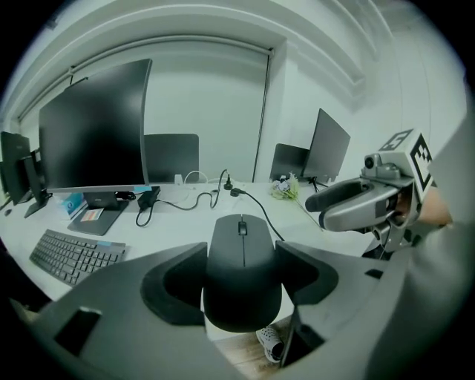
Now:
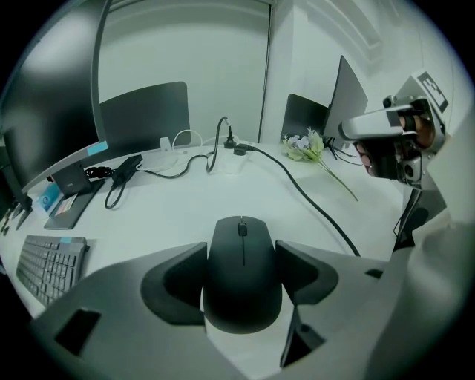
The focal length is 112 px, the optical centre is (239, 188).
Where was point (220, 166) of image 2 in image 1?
[220, 205]
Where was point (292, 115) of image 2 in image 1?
[279, 159]
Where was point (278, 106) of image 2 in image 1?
[269, 151]
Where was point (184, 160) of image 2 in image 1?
[194, 196]
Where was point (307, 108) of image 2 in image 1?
[292, 151]
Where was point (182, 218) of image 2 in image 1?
[195, 238]
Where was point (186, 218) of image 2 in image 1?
[197, 238]
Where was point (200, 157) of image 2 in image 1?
[205, 194]
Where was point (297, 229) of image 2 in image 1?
hidden
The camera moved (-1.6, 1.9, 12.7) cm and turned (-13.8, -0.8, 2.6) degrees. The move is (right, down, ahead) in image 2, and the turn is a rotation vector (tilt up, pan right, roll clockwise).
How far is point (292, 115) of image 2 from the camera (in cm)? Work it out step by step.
In image 1: (279, 159)
Lens distortion: too large to triangulate
Estimated depth: about 44.6 cm
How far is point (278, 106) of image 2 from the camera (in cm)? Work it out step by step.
In image 1: (269, 151)
Lens distortion: too large to triangulate
Estimated depth: about 51.0 cm
